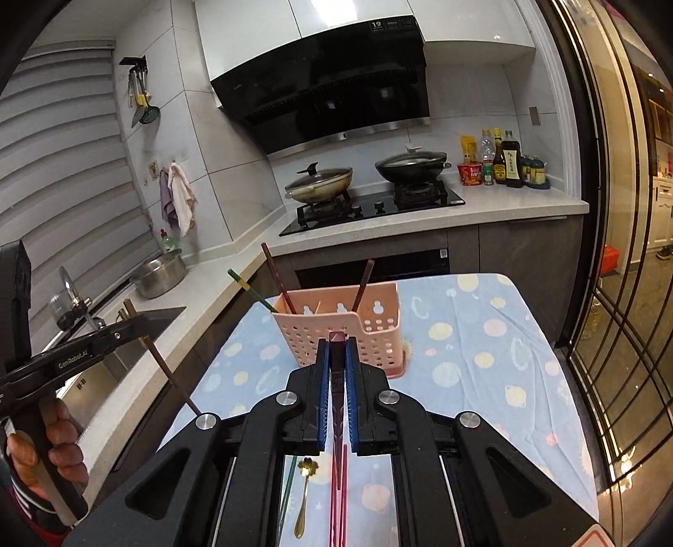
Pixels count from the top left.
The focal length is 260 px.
- What depth would a depth sensor at the camera report for the spoon at <303, 496> in millimetres? No need to be exact.
- 251 millimeters
- which is deeper pixel <458, 149> or pixel <186, 131>
- pixel <458, 149>
- Please determine how far apart pixel <479, 301> and the spoon at <303, 496> are. I need it in millimetres. No need to be exact.
- 482 millimeters
